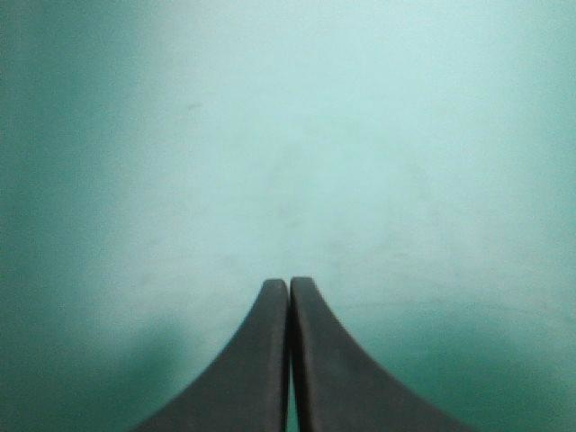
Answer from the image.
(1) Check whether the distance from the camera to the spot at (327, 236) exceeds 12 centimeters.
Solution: yes
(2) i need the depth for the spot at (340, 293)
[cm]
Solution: 22.1 centimeters
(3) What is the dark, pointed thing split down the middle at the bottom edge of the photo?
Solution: It looks like the closed fingers of the gripper.
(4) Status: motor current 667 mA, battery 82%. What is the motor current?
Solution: 667 mA
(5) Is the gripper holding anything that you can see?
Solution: Nothing that can be seen
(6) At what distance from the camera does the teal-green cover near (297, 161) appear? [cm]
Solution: 22.9 centimeters
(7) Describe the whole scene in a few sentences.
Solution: A plain, blurry teal-green surface fills almost the whole view, paler in the middle and darker toward the left side and the bottom corners. The dark tip of the gripper points up from the bottom edge. No separate objects can be made out on the surface.
